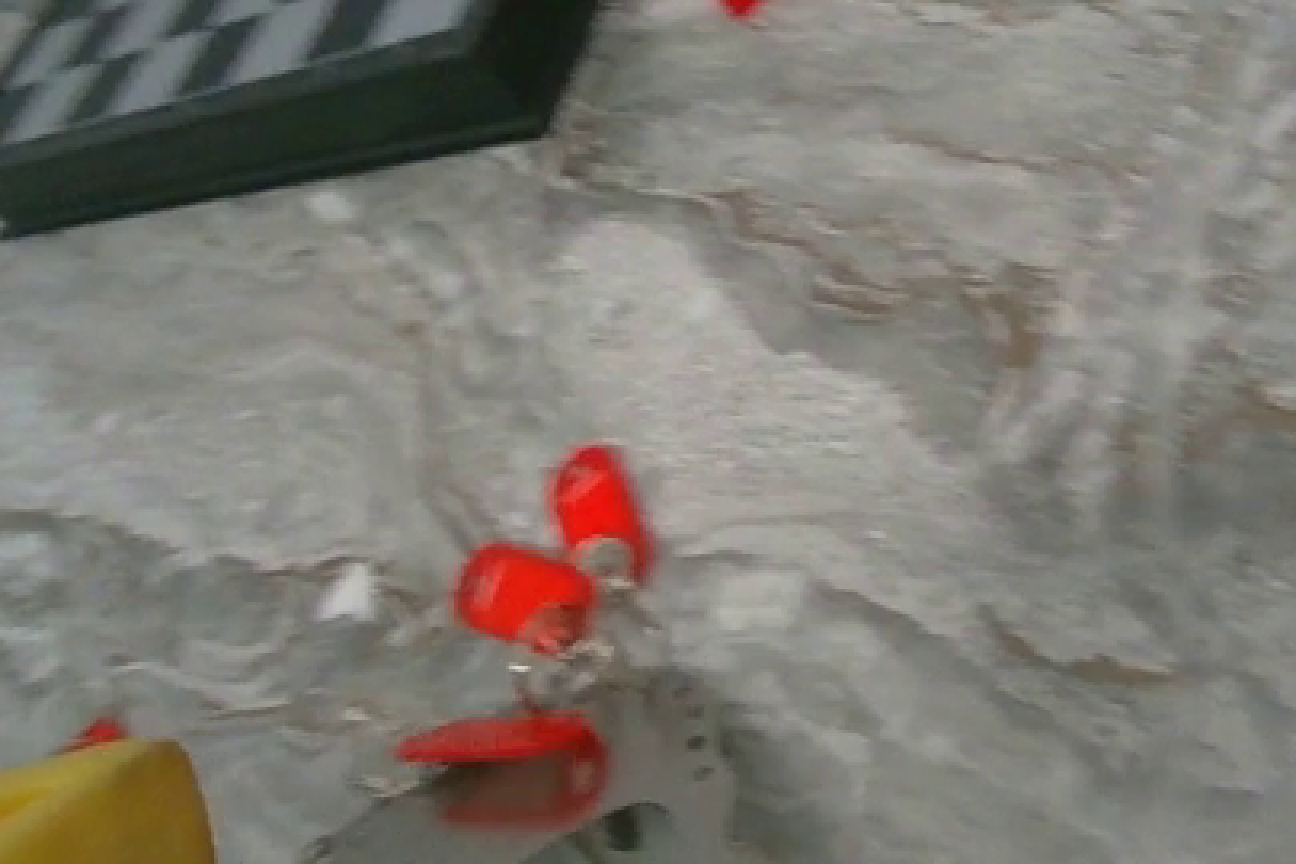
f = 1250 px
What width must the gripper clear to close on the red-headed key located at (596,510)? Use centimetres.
Something like 2.0 cm.

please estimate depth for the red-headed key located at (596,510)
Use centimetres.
It's about 31.1 cm away.

